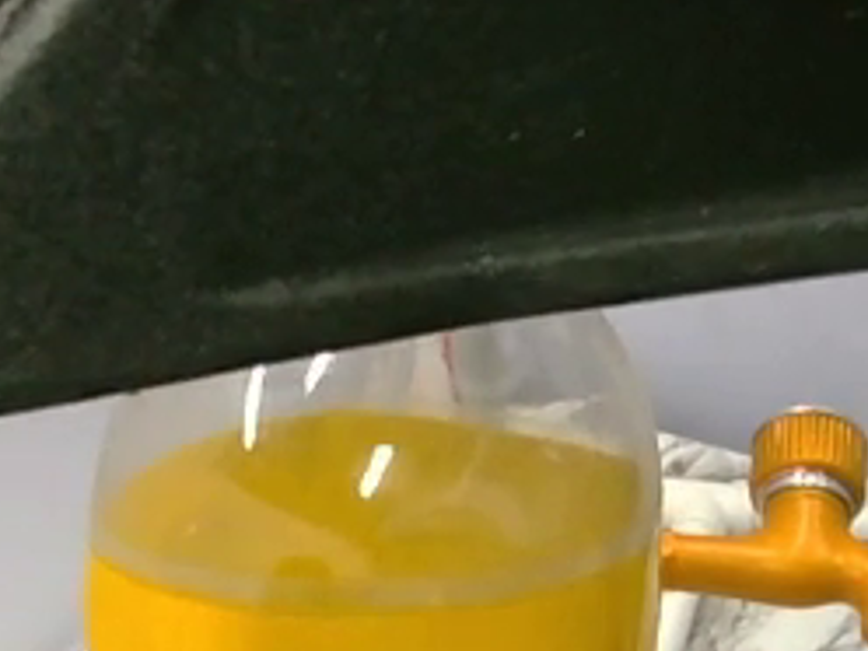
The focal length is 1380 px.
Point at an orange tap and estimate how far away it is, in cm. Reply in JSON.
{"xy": [803, 554], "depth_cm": 42.4}
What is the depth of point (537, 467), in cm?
9.3
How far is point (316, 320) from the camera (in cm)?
7.3
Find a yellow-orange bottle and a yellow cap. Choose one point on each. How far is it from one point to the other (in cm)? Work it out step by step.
Yellow-orange bottle: pixel (376, 596), depth ≈ 8.8 cm
Yellow cap: pixel (810, 439), depth ≈ 44.5 cm
Offset across the image ≈ 12.6 cm
Depth offset = 44.5 − 8.8 = 35.7 cm
Distance = √(offset across the image² + depth offset²) = √(12.6² + 35.7²) = 37.9 cm
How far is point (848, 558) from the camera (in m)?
0.422
